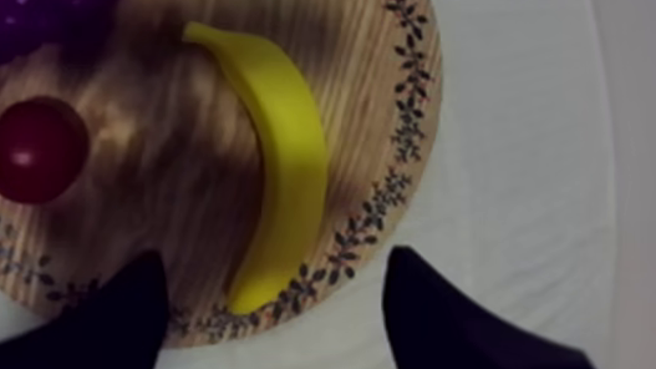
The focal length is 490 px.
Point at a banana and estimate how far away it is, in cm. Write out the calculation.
Location: (283, 160)
Edges: (247, 34), (287, 289)
Span in pixels = √((287 − 247)² + (289 − 34)²) = 258 px
Physical span ≈ 12.6 cm
Distance = focal length × physical span / span in pixels = 490 × 12.6 / 258 = 23.9 cm
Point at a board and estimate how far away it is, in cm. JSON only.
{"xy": [162, 104], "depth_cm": 23.7}
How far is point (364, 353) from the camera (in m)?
0.290
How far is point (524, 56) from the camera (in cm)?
31.5
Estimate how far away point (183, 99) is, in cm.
24.0
